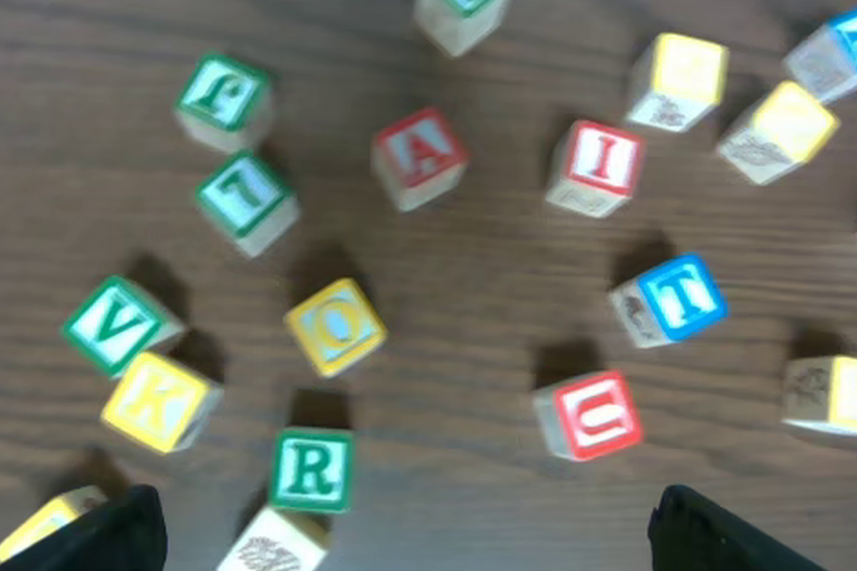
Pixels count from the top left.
The sideways direction that takes the gripper away from the wooden block at pixel (336, 327) is right.
In the frame, the wooden block at pixel (336, 327) relative to the yellow-edged block at pixel (163, 400) is on the right.
The correct sideways move for the gripper to avoid the red-faced block at pixel (600, 152) is to the left.
Vertical direction in the photo, the wooden block at pixel (336, 327) to the red-faced block at pixel (600, 152): up.
Sliding the yellow-edged block at pixel (163, 400) over to the red-faced block at pixel (600, 152) would move it in the image in this vertical direction: up.
